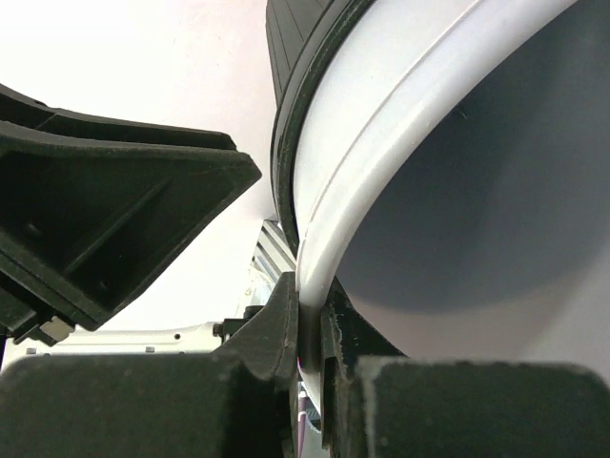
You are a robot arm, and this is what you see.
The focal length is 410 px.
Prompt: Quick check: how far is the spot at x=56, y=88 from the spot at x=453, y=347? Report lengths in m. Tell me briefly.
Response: The distance is about 0.574 m.

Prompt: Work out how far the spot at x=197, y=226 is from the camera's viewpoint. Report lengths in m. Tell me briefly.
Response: Close to 0.164 m.

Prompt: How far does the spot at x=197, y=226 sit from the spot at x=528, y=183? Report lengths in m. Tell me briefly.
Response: About 0.165 m.

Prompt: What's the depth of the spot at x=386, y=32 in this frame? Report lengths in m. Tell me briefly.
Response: Close to 0.097 m.

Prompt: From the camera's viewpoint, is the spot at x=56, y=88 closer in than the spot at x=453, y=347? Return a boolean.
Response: False

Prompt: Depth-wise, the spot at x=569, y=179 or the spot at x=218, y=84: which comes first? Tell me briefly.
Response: I'd say the spot at x=569, y=179.

